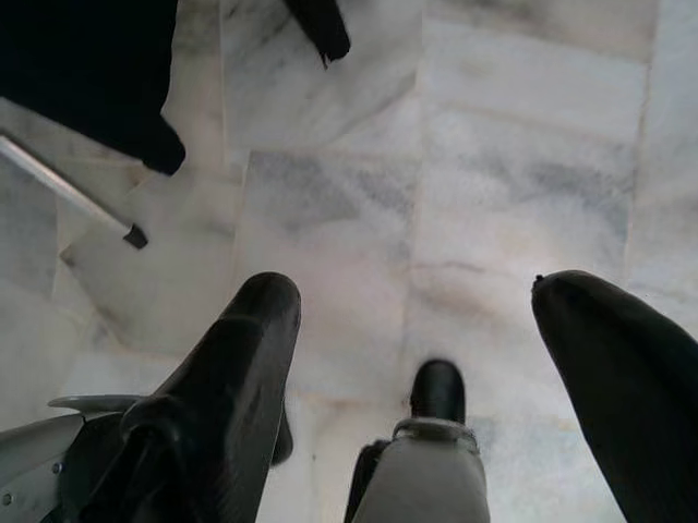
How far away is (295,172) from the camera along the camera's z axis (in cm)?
67.3

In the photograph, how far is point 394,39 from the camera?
658 millimetres

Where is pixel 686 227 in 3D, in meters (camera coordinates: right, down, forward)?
(0.448, -0.045, 0.580)

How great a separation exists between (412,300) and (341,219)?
0.16 meters

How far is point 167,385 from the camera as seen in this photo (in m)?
0.06

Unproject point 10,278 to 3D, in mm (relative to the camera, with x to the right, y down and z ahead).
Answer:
(-588, 30, 759)

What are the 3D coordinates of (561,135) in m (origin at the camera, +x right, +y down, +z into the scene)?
(0.297, -0.176, 0.611)

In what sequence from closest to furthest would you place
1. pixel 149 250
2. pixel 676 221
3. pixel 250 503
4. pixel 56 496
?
pixel 250 503, pixel 56 496, pixel 676 221, pixel 149 250

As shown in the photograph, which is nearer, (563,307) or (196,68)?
(563,307)

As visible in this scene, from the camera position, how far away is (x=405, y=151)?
25.41 inches

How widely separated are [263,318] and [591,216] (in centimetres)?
63.0

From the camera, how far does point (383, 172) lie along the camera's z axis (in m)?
0.65

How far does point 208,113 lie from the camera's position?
2.315ft

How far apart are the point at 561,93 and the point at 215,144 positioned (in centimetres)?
52.3

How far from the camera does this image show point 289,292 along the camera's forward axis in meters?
0.10

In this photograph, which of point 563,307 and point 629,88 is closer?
point 563,307

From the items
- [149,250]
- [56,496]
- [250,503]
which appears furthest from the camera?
[149,250]

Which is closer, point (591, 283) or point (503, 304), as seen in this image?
point (591, 283)

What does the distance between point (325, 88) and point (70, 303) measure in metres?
0.55

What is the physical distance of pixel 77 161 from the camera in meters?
0.75

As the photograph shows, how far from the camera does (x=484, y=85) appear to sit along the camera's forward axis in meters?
0.63

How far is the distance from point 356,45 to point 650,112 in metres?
0.43

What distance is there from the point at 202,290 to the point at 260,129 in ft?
0.88
